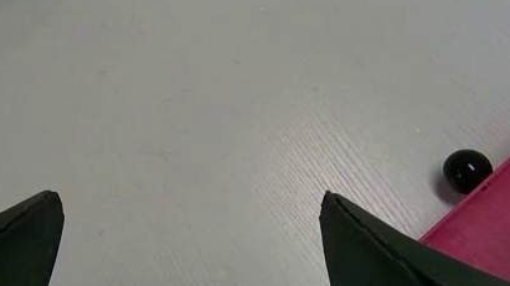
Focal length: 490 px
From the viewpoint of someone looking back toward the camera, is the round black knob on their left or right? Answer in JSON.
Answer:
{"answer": "left"}
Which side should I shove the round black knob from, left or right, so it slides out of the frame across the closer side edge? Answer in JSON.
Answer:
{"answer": "left"}
